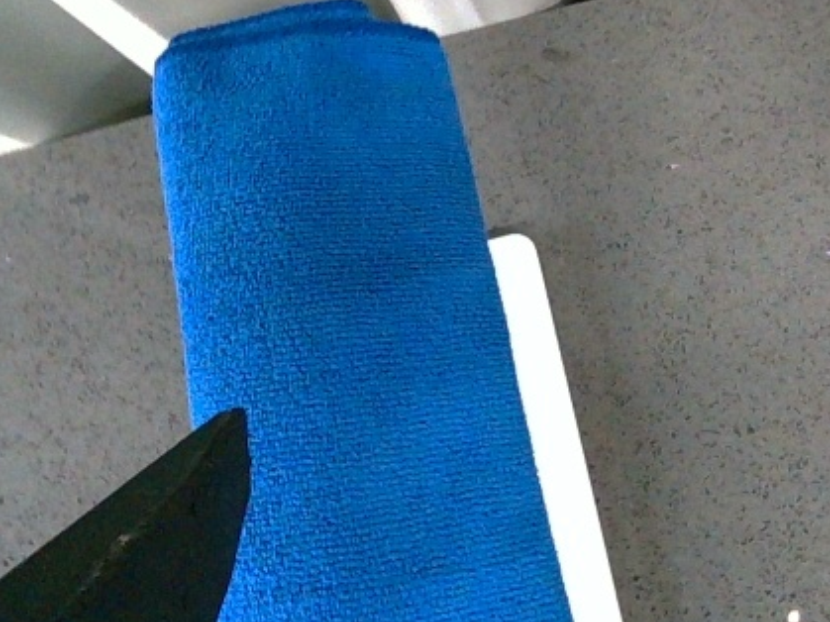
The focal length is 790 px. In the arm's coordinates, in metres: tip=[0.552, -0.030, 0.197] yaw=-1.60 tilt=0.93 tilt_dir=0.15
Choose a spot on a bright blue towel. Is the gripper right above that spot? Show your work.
Bright blue towel: pixel (399, 607)
Spot straight below the gripper: (639, 550)
Gap right in the picture ≈ -0.062 m
Gap up in the picture ≈ -0.022 m
Picture right, in the arm's axes = (cos(yaw), sin(yaw)) = (cos(-1.60), sin(-1.60)) = (-0.029, -1.000)
Picture up, in the arm's axes = (-sin(yaw), cos(yaw)) = (1.000, -0.029)
Move = gap right * picture right + gap up * picture up = -0.062 * (-0.029, -1.000) + (-0.022) * (1.000, -0.029) = (-0.020, 0.063) m
New position = tip + move = (0.552, -0.030) + (-0.020, 0.063) = (0.532, 0.033) m
Length of the move = sqrt((-0.020)^2 + 0.063^2) = 0.066 m
Lined up (within 0.02 m)? 0.066 >= 0.02, so no
